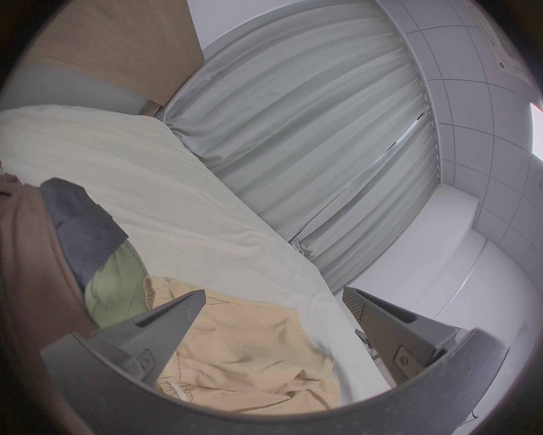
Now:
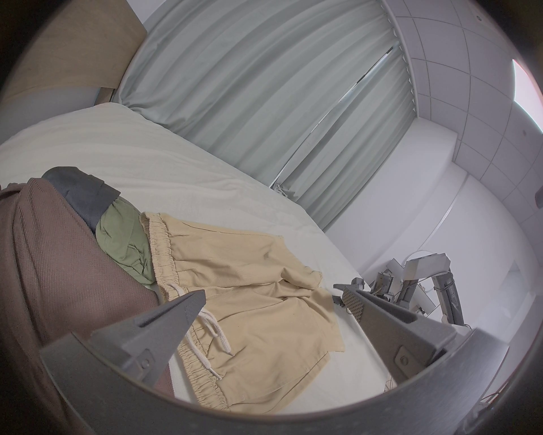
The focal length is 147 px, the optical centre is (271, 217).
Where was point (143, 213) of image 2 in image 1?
[149, 281]
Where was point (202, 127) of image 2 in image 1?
[236, 170]
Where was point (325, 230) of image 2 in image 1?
[336, 294]
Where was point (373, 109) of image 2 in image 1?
[401, 176]
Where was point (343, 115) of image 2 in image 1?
[372, 180]
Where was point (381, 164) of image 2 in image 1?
[402, 231]
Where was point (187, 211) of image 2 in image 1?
[201, 271]
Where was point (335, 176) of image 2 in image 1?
[356, 240]
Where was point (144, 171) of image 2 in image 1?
[165, 209]
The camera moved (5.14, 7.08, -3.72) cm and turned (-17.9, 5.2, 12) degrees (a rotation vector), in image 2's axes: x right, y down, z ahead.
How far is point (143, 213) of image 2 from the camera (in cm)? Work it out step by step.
Same point in image 1: (149, 281)
Lens distortion: too large to triangulate
Depth ≈ 19.0 cm
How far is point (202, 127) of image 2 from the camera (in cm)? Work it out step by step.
Same point in image 1: (236, 170)
Lens distortion: too large to triangulate
Depth ≈ 86.1 cm
